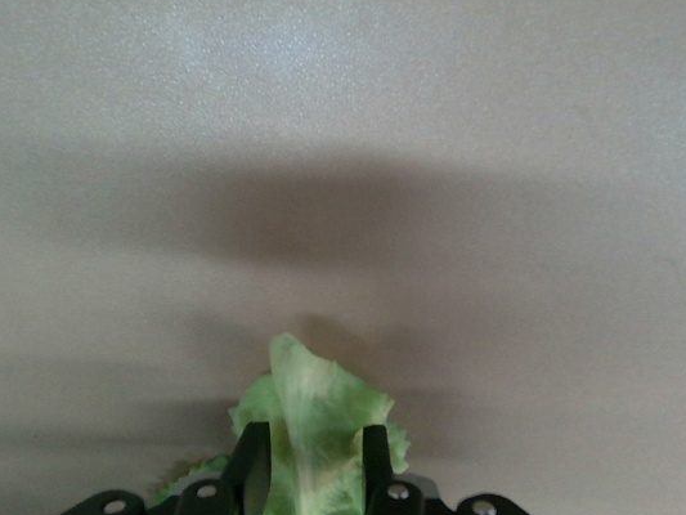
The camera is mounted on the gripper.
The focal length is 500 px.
Say the depth of the spot at pixel (107,220).
A. 15.4 cm B. 33.2 cm

A

Depth to the spot at pixel (14,220), please.
A. 15.2 cm B. 30.0 cm C. 3.9 cm D. 7.7 cm

A

Am I right that the spot at pixel (454,358) is closer to the camera than the spot at pixel (225,488), or not?
A. Yes B. No

B

Find the distance between the spot at pixel (340,102) and the camera.
A. 15.0 cm B. 22.2 cm

A

Estimate depth: the spot at pixel (663,113).
A. 6.6 cm B. 10.2 cm C. 15.6 cm D. 4.3 cm

C

The spot at pixel (59,390) is how far from the camera?
A. 33.6 cm B. 16.6 cm

B

